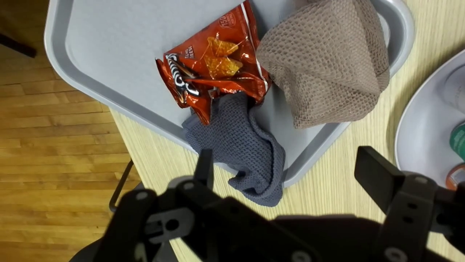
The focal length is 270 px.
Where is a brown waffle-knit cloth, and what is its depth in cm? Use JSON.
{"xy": [322, 51], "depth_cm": 23.5}
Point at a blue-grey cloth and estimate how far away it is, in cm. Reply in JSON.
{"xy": [246, 147], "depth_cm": 31.1}
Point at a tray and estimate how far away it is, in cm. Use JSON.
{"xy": [109, 35], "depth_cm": 36.1}
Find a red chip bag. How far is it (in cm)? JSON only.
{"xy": [210, 66], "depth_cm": 30.7}
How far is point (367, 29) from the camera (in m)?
0.252
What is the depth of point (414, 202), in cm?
9.2
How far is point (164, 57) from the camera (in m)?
0.338
